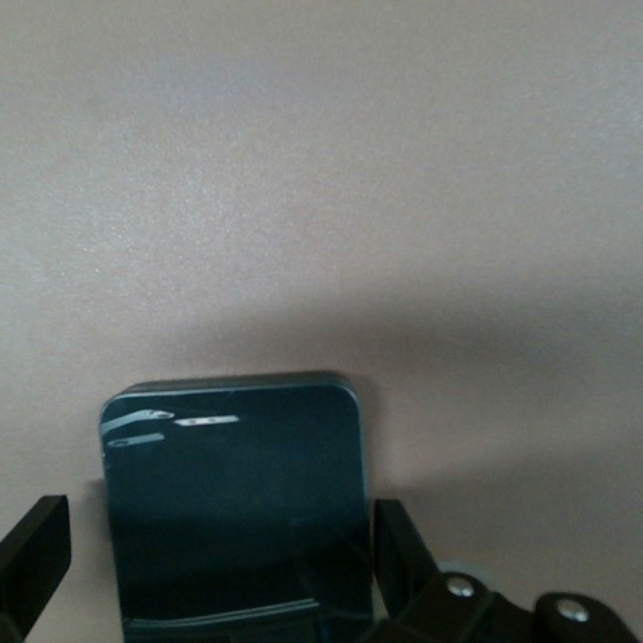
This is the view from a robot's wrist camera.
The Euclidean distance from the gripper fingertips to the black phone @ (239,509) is 22 millimetres.
